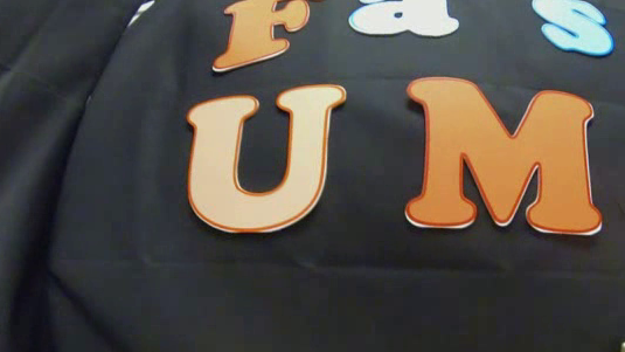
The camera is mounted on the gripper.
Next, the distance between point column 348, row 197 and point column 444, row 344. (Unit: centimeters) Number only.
30.7

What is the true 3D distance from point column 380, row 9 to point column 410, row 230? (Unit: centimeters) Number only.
59.8

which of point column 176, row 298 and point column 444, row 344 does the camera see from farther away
point column 176, row 298

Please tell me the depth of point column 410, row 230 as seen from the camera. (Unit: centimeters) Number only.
54.9

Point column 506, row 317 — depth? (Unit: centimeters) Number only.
48.7

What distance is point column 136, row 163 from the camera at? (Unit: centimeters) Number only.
71.9

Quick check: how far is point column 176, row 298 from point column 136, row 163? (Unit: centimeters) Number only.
32.9

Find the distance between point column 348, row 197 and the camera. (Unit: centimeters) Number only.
58.7

